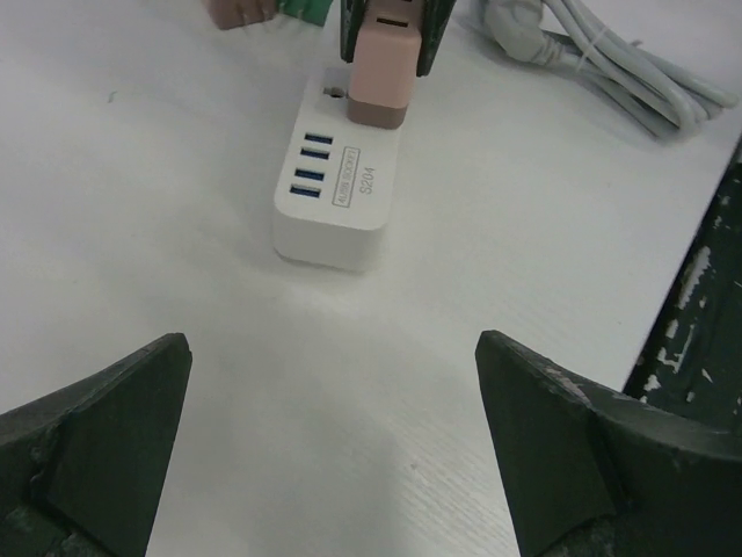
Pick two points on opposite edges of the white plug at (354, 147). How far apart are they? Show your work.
Physical span: about 4.8 cm
Edges: (293, 133), (397, 157)
Apparent span = sqrt((397 - 293)^2 + (157 - 133)^2) = 107 px
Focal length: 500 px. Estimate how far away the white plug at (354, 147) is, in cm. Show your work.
Depth = focal length * physical span / apparent span = 500 * 4.8 / 107 = 22.4 cm
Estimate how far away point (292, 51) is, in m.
0.32
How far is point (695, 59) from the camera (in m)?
0.35
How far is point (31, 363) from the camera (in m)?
0.21
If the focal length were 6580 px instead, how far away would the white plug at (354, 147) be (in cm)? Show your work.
Depth = focal length * physical span / apparent span = 6580 * 4.8 / 107 = 295.2 cm
